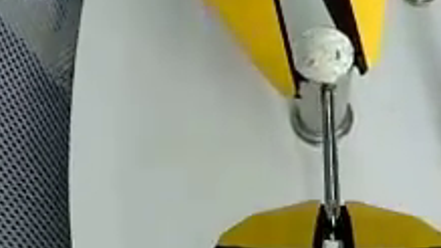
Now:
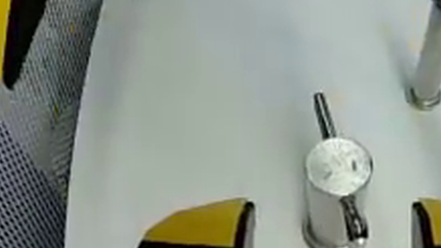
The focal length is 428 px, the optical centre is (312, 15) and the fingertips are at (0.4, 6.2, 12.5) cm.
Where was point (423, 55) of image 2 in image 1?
out of view
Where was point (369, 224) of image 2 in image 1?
[355, 114]
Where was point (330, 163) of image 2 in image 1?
[314, 50]
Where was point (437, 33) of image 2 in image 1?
out of view
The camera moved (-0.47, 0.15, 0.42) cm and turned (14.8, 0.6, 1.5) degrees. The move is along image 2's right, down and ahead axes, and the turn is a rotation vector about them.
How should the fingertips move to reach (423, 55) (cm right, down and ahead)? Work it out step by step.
Same point in image 1: out of view, so can't triangulate
Depth by eye ≈ 18.8 cm
Right of the camera = (x − centre x) × depth / focal length = (423 − 312) × 18.8 / 428 = 4.9 cm
Down from the camera = (y − centre y) × depth / focal length = (55 − 15) × 18.8 / 428 = 1.8 cm
Offset = (right, down, depth) − fingertips = (4.9, 1.8, 18.8) − (0.4, 6.2, 12.5) = (4.5, -4.4, 6.3) cm
Between the fingers? no
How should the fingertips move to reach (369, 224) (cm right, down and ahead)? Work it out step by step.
Same point in image 1: (355, 114)
Lens distortion: too large to triangulate
Depth by eye ≈ 16.3 cm
Right of the camera ≈ 2.4 cm
Down from the camera ≈ 8.8 cm
Offset = (right, down, depth) − fingertips = (2.4, 8.8, 16.3) − (0.4, 6.2, 12.5) = (2.0, 2.6, 3.8) cm
Between the fingers? no
